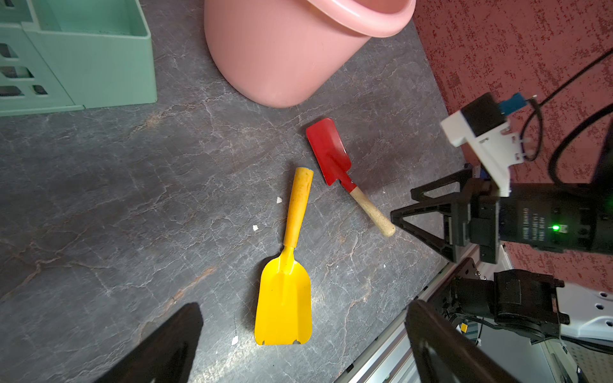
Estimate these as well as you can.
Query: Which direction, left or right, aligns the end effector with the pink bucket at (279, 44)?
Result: Should be left.
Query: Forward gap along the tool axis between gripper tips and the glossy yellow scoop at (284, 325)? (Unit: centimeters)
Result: Still 9.4 centimeters.
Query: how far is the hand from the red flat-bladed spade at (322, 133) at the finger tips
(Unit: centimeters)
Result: The fingertips are 29.0 centimeters from the red flat-bladed spade at (322, 133).
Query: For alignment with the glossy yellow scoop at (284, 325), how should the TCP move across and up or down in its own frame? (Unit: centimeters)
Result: To line the gripper up with the glossy yellow scoop at (284, 325) in its own frame, it should move 2.3 centimeters to the left and 15.4 centimeters down.
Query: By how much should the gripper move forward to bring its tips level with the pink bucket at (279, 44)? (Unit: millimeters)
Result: Roughly 180 millimeters ahead of the tips.
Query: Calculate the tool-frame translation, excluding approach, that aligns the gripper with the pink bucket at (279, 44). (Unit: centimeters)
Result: The in-plane displacement from the gripper axis to the pink bucket at (279, 44) amounts to 2.3 centimeters to the left and 11.1 centimeters up.
